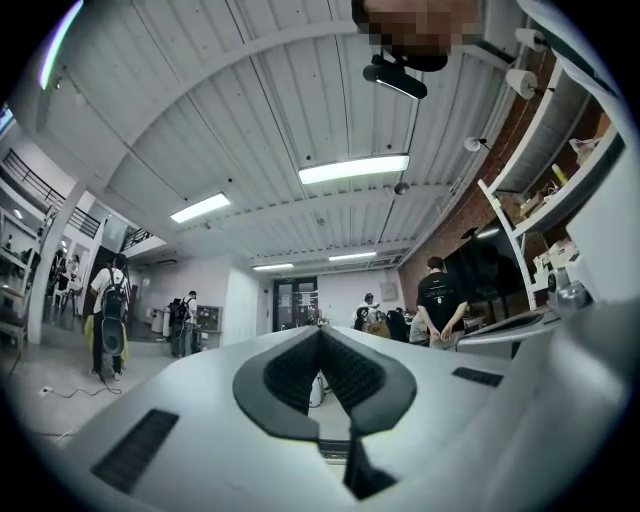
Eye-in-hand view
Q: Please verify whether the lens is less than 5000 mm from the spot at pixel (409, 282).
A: yep
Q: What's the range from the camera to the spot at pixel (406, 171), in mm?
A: approx. 1870 mm
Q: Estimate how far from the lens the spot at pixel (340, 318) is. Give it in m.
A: approx. 4.397 m
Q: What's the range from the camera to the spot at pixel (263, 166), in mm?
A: approx. 1750 mm
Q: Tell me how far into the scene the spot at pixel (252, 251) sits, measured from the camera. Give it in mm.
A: approx. 4007 mm
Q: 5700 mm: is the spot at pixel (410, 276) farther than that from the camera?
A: nope
